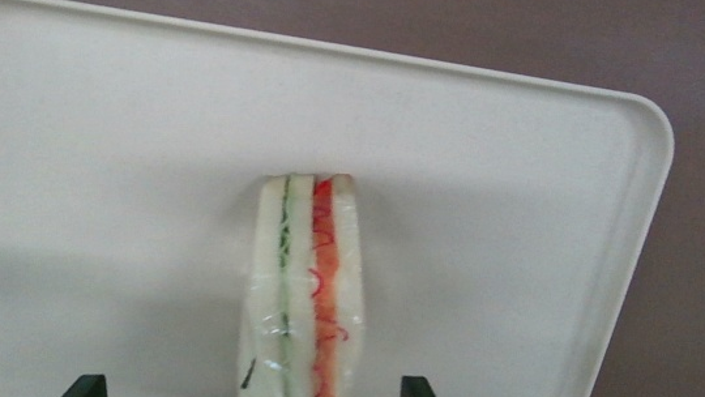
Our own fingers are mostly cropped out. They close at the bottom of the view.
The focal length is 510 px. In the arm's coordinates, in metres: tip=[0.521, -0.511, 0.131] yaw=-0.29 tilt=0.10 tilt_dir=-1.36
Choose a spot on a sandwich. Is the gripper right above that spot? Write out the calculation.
Sandwich: pixel (303, 346)
Where the gripper would land: (260, 318)
Offset right in the image ≈ 0.017 m
Offset up in the image ≈ -0.009 m
Image right, in the arm's axes = (cos(yaw), sin(yaw)) = (cos(-0.29), sin(-0.29)) = (0.958, -0.286)
Image up, in the arm's axes = (-sin(yaw), cos(yaw)) = (0.286, 0.958)
Move = offset right * image right + offset up * image up = 0.017 * (0.958, -0.286) + (-0.009) * (0.286, 0.958) = (0.014, -0.013) m
Goal = tip + move = (0.521, -0.511) + (0.014, -0.013) = (0.535, -0.524) m
Length of the move = sqrt(0.014^2 + (-0.013)^2) = 0.019 m
Lined up (within 0.02 m)? 0.019 < 0.02, so yes
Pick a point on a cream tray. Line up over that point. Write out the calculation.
Cream tray: pixel (69, 163)
Where the gripper would land: (260, 318)
Offset right in the image ≈ -0.098 m
Offset up in the image ≈ 0.056 m
Image right, in the arm's axes = (cos(yaw), sin(yaw)) = (cos(-0.29), sin(-0.29)) = (0.958, -0.286)
Image up, in the arm's axes = (-sin(yaw), cos(yaw)) = (0.286, 0.958)
Move = offset right * image right + offset up * image up = -0.098 * (0.958, -0.286) + 0.056 * (0.286, 0.958) = (-0.078, 0.082) m
Goal = tip + move = (0.521, -0.511) + (-0.078, 0.082) = (0.443, -0.429) m
Length of the move = sqrt((-0.078)^2 + 0.082^2) = 0.113 m
Lined up to begin with (within 0.02 m)? 0.113 >= 0.02, so no
